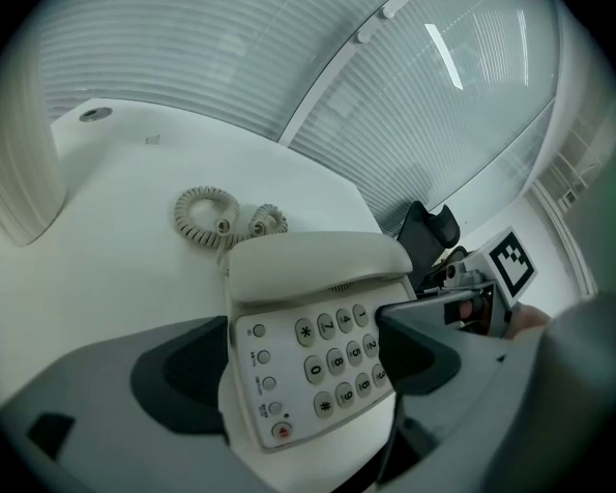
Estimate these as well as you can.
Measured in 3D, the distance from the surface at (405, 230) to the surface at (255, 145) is 78 centimetres.
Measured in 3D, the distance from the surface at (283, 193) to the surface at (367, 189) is 49 centimetres.
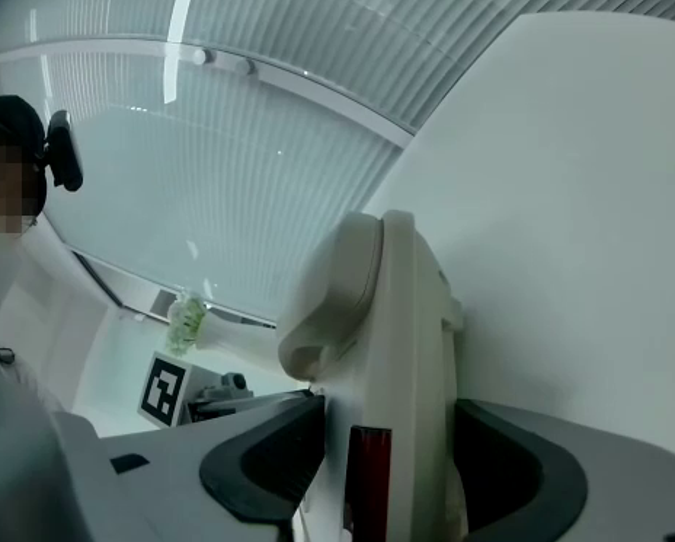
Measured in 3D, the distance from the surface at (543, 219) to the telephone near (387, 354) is 12 centimetres.
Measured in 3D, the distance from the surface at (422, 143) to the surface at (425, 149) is 2 centimetres.
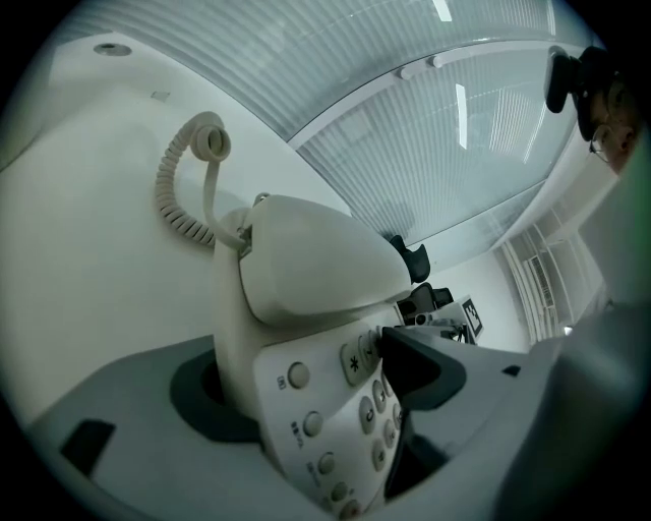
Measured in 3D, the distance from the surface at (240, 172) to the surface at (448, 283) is 318 centimetres.
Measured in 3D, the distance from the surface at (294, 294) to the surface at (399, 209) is 75 centimetres.
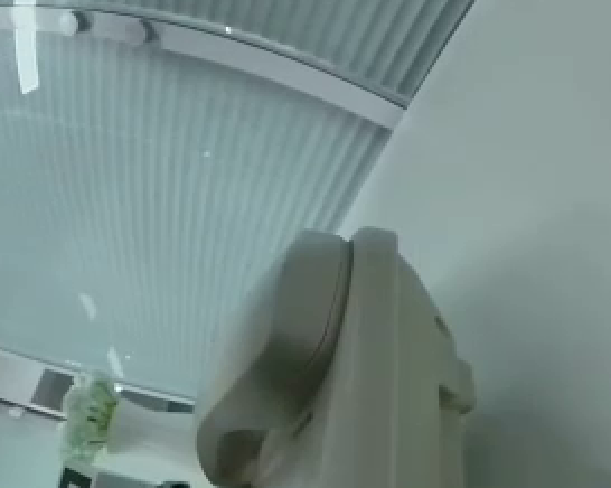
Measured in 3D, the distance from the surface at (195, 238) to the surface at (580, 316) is 55 centimetres.
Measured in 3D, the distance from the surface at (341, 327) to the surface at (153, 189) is 51 centimetres.
